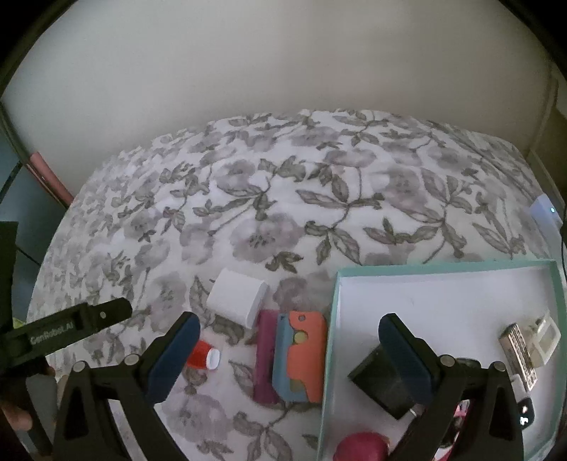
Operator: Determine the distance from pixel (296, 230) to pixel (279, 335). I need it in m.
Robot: around 0.106 meters
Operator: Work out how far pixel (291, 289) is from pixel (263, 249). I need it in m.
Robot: around 0.052 meters
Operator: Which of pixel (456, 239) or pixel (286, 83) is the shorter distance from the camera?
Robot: pixel (456, 239)
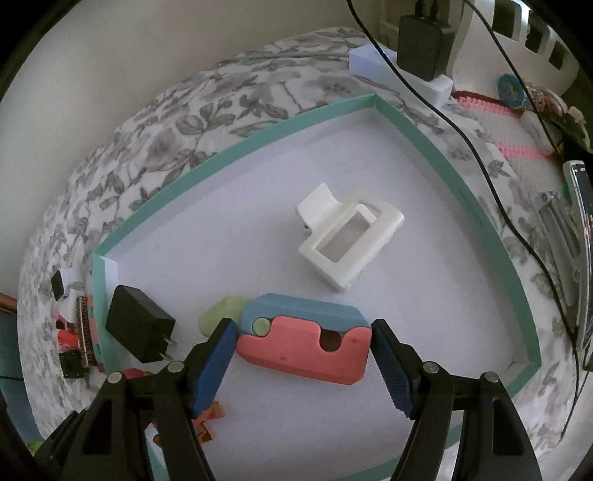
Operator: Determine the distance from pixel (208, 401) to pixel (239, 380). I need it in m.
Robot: around 0.062 meters
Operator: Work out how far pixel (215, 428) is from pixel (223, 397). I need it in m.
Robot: around 0.029 meters
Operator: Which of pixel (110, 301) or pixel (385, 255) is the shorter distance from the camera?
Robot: pixel (385, 255)
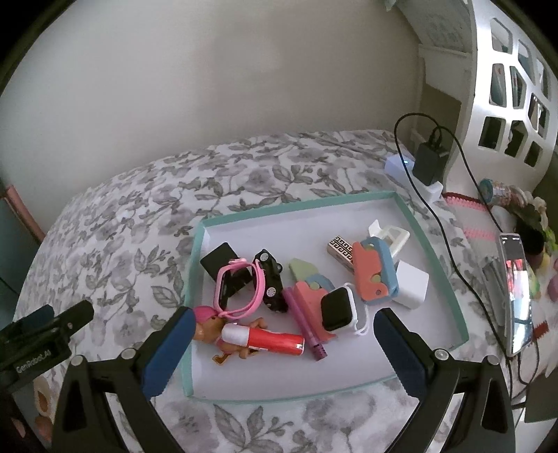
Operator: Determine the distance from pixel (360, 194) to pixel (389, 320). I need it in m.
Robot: around 0.224 meters
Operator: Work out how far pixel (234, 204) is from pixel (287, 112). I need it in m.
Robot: around 0.329 meters
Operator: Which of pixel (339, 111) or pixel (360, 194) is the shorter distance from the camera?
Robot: pixel (360, 194)
